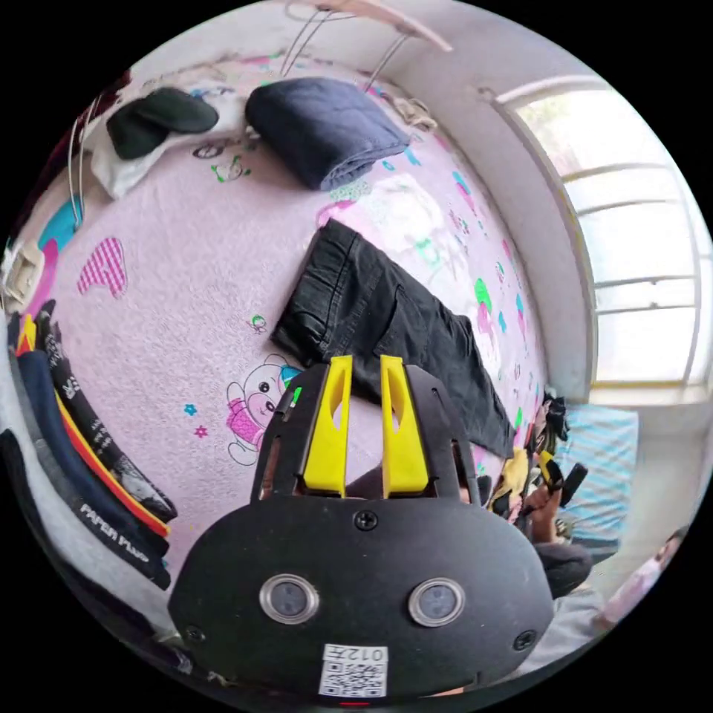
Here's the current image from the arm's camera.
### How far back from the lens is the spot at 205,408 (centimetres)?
19.4

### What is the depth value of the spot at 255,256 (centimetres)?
23.3

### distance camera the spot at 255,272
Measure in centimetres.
23.4

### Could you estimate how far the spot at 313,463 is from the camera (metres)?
0.067

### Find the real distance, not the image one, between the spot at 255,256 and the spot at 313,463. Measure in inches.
10.5

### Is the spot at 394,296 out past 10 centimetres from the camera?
Yes.

